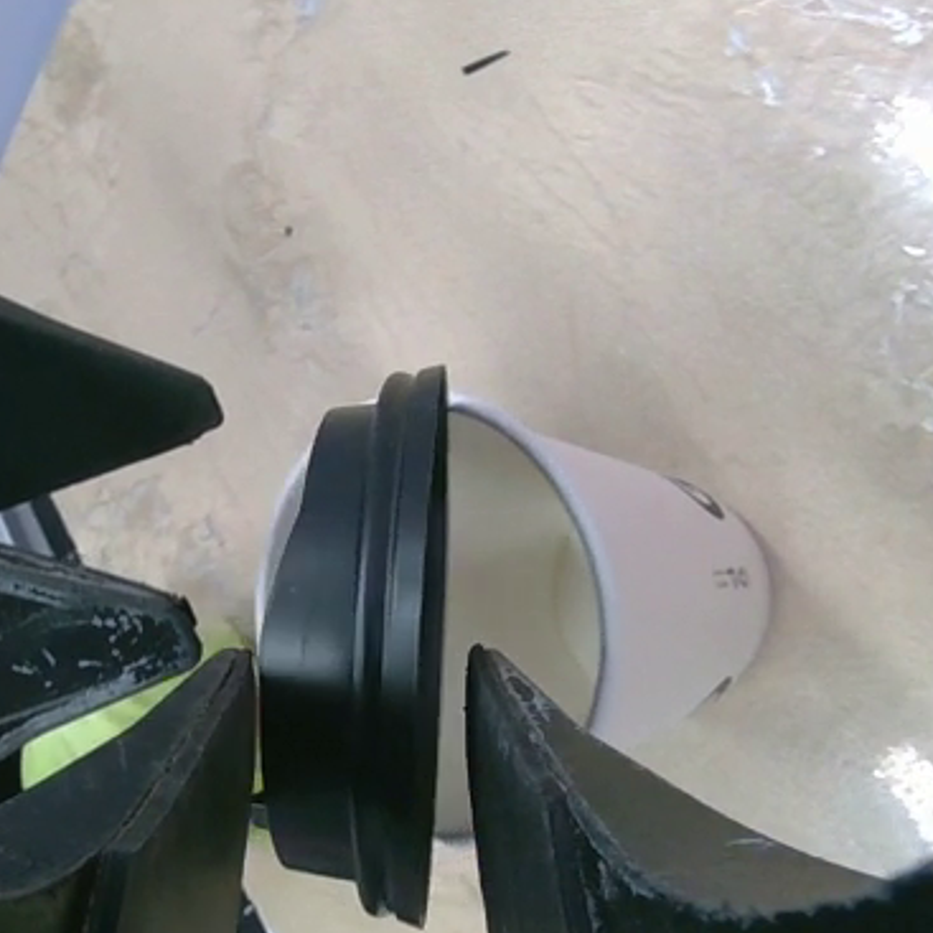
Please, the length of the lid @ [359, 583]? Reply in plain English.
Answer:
It's 67 millimetres long.
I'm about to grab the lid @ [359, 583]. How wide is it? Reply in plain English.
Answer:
About 24 millimetres across.
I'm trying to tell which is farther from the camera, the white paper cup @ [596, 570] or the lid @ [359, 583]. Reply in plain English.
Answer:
The white paper cup is more distant.
